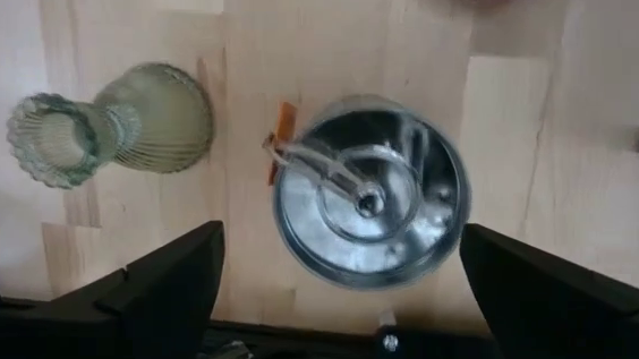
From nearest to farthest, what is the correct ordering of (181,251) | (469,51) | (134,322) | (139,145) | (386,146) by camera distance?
1. (134,322)
2. (181,251)
3. (386,146)
4. (139,145)
5. (469,51)

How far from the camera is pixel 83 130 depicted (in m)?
0.149

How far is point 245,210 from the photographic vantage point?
0.244m

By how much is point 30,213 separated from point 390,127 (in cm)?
27.0

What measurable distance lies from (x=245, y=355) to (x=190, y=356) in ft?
0.561

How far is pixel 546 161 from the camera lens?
219 millimetres

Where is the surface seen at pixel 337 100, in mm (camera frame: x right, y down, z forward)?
(10, -48, 220)

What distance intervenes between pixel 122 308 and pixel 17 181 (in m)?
0.268

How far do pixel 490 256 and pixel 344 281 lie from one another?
7.0 centimetres

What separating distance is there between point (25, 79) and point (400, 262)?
26.0cm

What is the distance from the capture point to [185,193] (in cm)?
24.4

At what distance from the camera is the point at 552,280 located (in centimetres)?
7.3

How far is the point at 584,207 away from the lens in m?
0.224

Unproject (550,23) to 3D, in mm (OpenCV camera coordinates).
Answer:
(125, -85, 200)

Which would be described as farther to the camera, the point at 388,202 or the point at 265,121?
the point at 265,121

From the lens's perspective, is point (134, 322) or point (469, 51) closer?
point (134, 322)

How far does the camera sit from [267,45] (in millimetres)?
216

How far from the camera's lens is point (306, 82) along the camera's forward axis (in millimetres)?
219

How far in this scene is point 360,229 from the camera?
0.146 meters

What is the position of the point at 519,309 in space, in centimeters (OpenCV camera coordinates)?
(4.4, 2.9, 8.2)

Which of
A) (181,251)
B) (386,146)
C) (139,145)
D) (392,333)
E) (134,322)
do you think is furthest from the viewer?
(392,333)

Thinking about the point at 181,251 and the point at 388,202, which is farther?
the point at 388,202

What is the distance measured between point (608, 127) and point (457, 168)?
0.452ft
